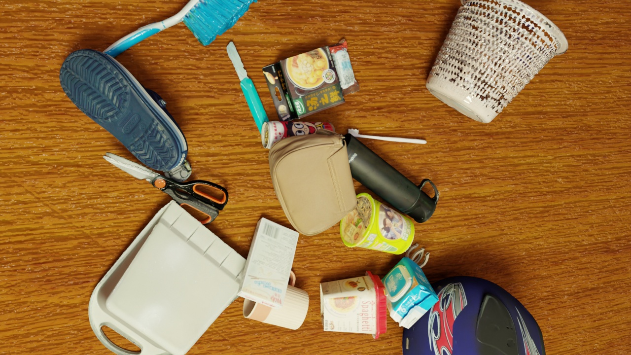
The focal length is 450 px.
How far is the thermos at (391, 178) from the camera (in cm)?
92.2
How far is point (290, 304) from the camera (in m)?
0.85
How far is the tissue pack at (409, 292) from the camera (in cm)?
90.6
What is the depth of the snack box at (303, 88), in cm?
86.4
